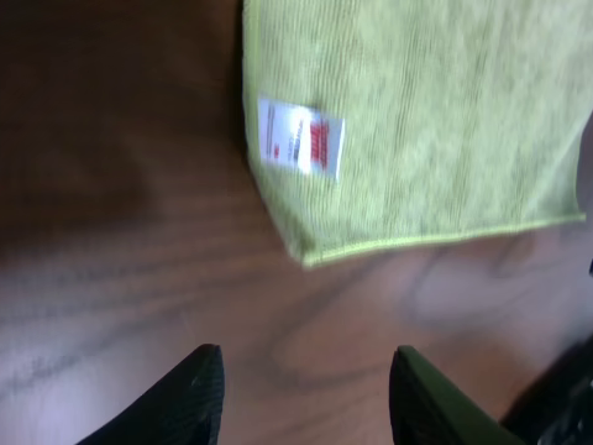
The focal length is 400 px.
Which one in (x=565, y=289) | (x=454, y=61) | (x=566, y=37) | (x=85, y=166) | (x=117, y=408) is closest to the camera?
(x=85, y=166)

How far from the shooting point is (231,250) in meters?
0.149

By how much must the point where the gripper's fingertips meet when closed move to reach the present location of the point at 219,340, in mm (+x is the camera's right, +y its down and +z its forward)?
(-30, 11, 59)

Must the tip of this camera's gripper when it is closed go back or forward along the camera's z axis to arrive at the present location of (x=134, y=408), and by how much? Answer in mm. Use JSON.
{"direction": "back", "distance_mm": 32}

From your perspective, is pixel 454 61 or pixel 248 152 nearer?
pixel 248 152

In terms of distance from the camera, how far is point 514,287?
1.000 ft

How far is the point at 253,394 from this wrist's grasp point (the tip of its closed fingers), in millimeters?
87

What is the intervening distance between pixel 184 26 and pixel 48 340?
102 mm

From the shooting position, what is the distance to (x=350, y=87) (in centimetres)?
16.3

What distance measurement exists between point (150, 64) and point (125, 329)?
0.083 meters

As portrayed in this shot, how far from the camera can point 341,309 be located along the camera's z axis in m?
0.192

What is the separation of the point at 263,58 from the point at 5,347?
118mm

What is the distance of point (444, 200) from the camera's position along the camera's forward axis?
0.727 ft

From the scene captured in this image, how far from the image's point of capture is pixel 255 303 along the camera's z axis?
16.0cm

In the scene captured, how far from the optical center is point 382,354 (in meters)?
0.220

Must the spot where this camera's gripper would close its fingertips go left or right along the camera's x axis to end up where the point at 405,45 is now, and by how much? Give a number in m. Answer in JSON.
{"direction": "right", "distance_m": 0.048}

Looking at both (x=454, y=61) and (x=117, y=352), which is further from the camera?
(x=454, y=61)

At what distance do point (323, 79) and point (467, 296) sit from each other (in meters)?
0.182

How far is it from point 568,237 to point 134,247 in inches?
14.63

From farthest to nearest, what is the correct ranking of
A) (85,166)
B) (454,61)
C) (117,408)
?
1. (454,61)
2. (117,408)
3. (85,166)

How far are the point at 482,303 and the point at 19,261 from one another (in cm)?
27.0

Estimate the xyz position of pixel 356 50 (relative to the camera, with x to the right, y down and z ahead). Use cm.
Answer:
(2.4, -6.9, 15.9)

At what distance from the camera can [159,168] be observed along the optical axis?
0.417ft

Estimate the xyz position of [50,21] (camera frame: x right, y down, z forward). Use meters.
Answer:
(-0.063, -0.051, 0.102)

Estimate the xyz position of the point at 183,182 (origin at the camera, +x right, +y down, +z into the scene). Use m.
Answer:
(-0.037, -0.013, 0.132)

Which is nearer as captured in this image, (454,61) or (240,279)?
(240,279)

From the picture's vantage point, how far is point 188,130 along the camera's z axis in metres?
0.130
